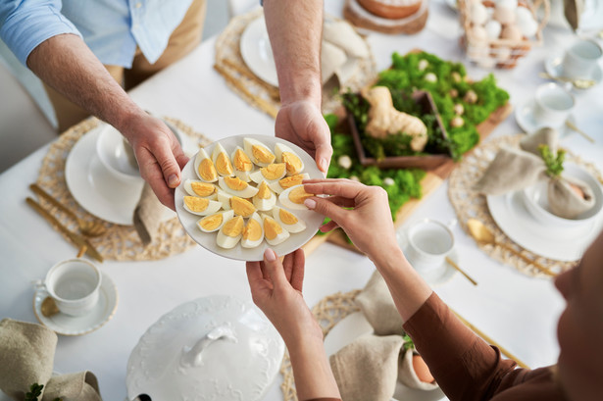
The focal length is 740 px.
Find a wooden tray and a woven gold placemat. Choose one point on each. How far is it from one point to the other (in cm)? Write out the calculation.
Wooden tray: pixel (425, 183), depth ≈ 153.3 cm
Woven gold placemat: pixel (115, 233), depth ≈ 140.0 cm
Gap across the image ≈ 61.3 cm
Depth gap = 153.3 − 140.0 = 13.3 cm
Total distance = √(gap across the image² + depth gap²) = √(61.3² + 13.3²) = 62.7 cm
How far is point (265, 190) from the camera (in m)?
1.250
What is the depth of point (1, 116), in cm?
173.6
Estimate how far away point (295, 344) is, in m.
1.093
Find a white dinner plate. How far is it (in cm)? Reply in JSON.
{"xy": [239, 249], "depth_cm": 118.0}
